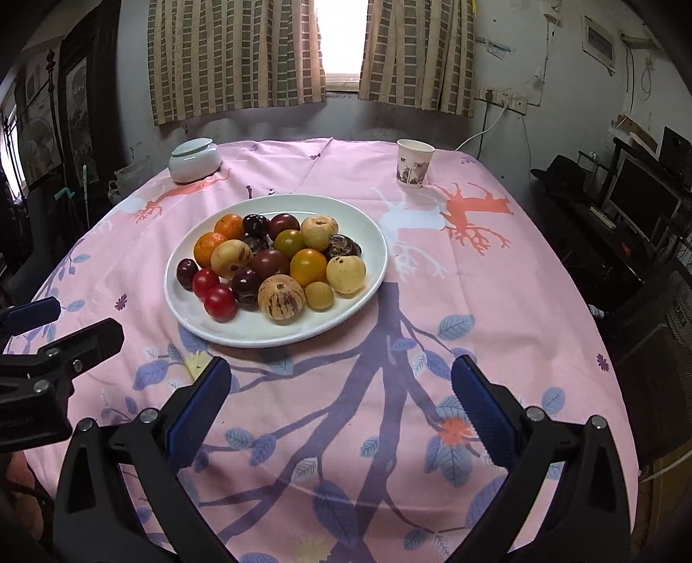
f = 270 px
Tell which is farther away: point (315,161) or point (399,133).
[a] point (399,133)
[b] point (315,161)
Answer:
a
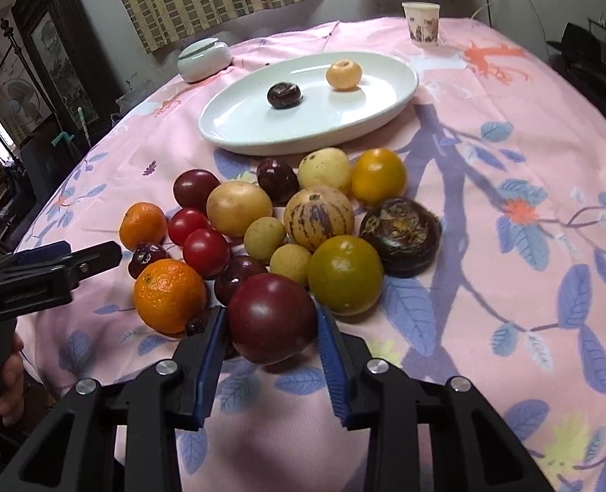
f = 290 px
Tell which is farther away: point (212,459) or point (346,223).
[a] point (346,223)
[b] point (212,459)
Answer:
a
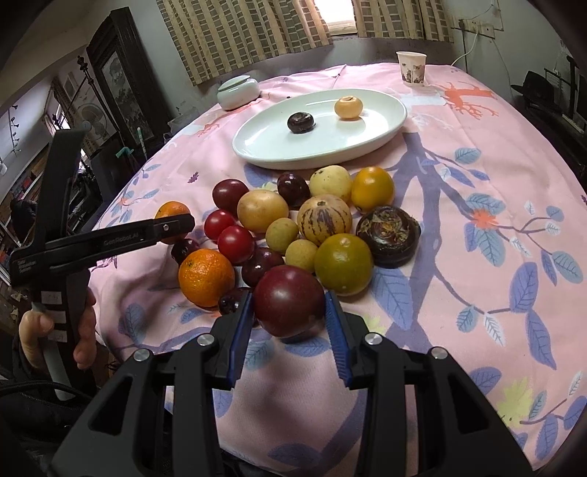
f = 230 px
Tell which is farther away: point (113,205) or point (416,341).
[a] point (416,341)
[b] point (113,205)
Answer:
b
